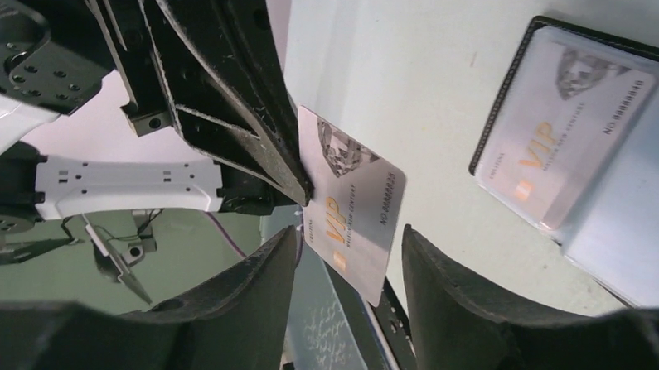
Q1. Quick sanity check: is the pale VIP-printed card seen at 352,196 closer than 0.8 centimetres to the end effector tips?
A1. no

